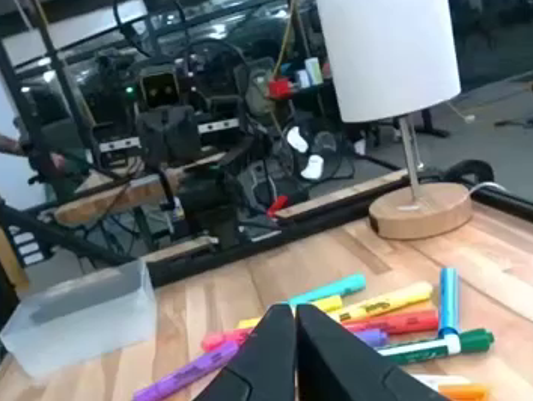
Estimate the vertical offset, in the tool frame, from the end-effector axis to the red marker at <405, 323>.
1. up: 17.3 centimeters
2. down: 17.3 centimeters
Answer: 2.
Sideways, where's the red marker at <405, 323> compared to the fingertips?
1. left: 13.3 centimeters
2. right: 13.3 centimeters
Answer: 2.
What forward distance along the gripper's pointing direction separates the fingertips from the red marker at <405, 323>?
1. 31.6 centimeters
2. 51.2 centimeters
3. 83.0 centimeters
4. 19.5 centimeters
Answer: 1.
